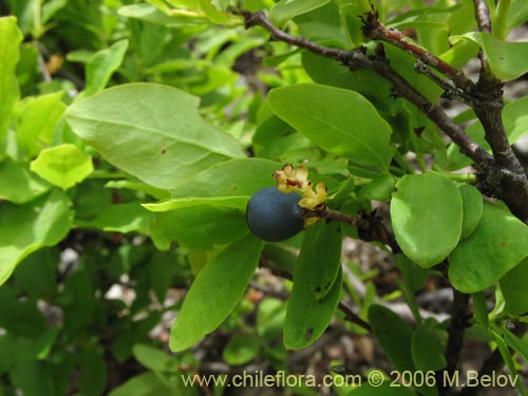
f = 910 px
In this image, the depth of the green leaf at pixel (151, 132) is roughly 6.0 inches.
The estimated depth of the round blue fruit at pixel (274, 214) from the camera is 5.2 inches.
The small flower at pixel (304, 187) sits 5.2 inches from the camera.
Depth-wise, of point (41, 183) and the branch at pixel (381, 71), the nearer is the branch at pixel (381, 71).
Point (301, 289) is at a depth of 5.8 inches.
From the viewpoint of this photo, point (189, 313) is 5.7 inches away.
